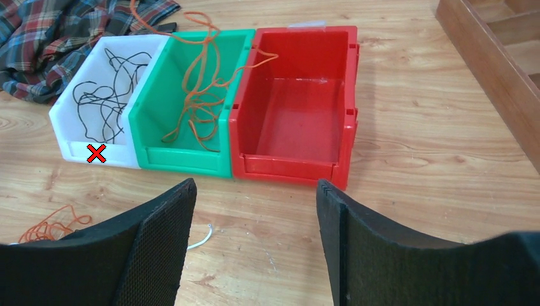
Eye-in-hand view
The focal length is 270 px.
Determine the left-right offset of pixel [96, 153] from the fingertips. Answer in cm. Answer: left: 21.1cm
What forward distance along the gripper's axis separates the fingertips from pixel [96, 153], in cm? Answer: 13.8cm
